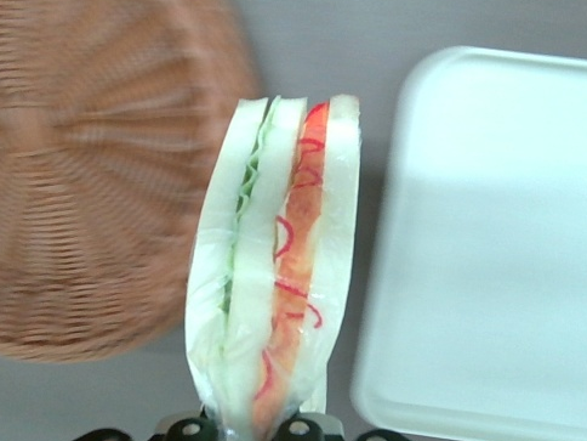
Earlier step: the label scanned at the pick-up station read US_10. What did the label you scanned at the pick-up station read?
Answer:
The label read US_10.
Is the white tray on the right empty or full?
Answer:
The part in view is empty.
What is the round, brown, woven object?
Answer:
It looks like a wicker basket or woven tray.
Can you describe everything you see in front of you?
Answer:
A sandwich in clear wrapping is held up in the middle, with dark gripper parts at the bottom edge. Behind it on a grey surface are a round brown woven basket on the left and a white tray with rounded corners on the right.
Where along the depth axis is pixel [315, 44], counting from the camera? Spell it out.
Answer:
two hundred eighty-four millimetres
